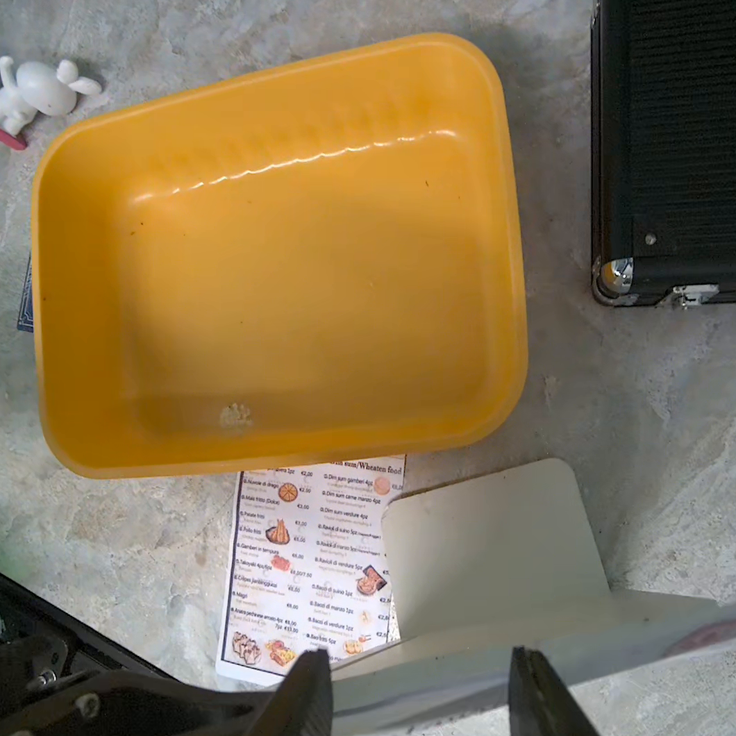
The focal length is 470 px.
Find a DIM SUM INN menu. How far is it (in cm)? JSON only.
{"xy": [308, 577], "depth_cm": 37.0}
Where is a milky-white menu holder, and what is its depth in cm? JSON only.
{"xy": [498, 577], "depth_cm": 34.4}
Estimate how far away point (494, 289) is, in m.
0.342
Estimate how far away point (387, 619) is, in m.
0.358
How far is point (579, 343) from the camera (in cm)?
34.2
